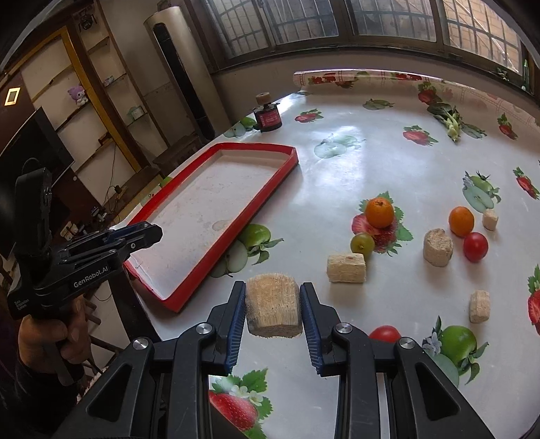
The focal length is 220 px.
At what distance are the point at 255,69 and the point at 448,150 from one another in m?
1.783

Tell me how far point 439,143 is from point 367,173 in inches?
7.68

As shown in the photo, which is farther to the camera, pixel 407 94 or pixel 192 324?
pixel 407 94

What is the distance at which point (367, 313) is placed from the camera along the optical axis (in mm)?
171

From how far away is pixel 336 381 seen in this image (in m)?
0.137

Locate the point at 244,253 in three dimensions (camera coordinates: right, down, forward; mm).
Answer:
(-32, 41, 261)

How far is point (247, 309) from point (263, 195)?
0.200 metres

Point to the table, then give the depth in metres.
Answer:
[336, 174], 0.312 metres

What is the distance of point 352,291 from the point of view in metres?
0.190

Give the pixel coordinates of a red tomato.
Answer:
(476, 247)

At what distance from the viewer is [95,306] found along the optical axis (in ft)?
4.201

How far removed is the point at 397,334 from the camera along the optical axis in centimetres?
12.8

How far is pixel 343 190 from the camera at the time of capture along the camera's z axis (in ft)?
0.934

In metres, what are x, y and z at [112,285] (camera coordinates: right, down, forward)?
(-0.274, 0.109, 0.285)

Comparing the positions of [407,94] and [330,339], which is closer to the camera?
[330,339]

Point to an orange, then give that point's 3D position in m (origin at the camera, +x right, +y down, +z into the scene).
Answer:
[380, 212], at (0.120, -0.009, 0.212)

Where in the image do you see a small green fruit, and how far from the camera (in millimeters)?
[362, 242], 196 millimeters

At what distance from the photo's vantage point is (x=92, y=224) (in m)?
1.465

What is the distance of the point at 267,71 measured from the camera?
149.3cm

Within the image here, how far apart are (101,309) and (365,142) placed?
2.021 metres

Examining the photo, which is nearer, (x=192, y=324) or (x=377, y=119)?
(x=192, y=324)
